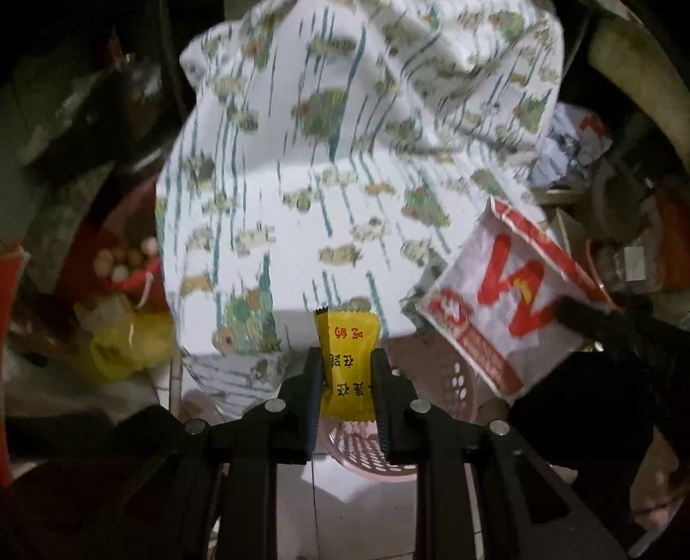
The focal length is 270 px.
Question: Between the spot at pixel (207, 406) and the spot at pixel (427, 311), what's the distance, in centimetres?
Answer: I'd say 49.1 cm.

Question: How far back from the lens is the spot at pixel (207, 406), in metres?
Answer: Maybe 0.461 m.

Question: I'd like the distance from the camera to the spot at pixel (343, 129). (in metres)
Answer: Estimated at 0.302 m.

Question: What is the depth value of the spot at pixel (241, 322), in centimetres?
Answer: Depth: 23.8 cm.

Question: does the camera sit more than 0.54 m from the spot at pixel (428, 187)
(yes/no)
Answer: No.

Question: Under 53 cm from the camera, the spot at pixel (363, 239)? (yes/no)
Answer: Yes.

